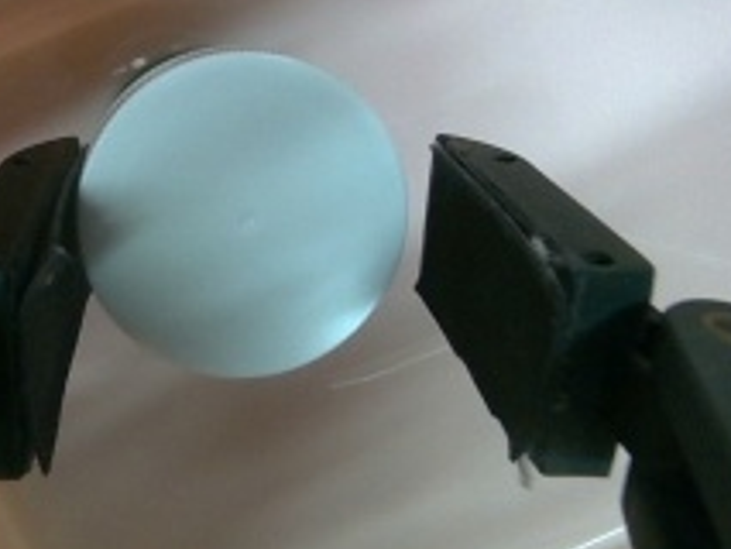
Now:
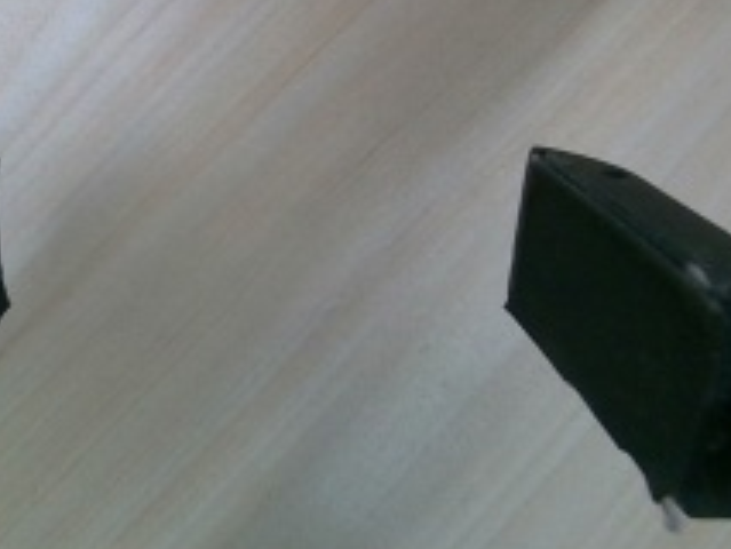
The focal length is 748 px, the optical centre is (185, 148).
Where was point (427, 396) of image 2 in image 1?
out of view
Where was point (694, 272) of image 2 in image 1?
on the gripper
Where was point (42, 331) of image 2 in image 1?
out of view
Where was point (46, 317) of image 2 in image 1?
out of view
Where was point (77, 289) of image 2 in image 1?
out of view
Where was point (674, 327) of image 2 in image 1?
on the gripper
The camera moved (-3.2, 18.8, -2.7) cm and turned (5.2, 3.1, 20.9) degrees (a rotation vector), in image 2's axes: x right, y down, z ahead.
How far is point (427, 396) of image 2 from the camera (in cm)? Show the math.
In image 1: out of view, so can't triangulate
Estimated depth ≈ 17.3 cm
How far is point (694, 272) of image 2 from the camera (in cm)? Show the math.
In image 1: it moves with the camera, so can't triangulate
Estimated depth ≈ 6.9 cm
